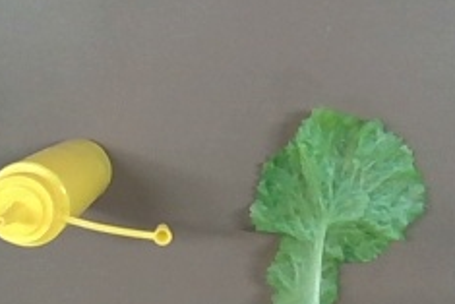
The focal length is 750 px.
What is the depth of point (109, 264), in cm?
56.4
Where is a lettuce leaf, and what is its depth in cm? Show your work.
Location: (343, 190)
Endpoints: (271, 289), (385, 130)
Apparent size = √((385 - 271)² + (289 - 130)²) = 196 px
Physical size ≈ 14.1 cm
Distance = focal length · physical size / apparent size = 750 · 14.1 / 196 = 54.0 cm
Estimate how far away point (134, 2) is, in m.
0.535
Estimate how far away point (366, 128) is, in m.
0.535
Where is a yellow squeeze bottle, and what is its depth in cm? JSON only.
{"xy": [41, 192], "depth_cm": 40.4}
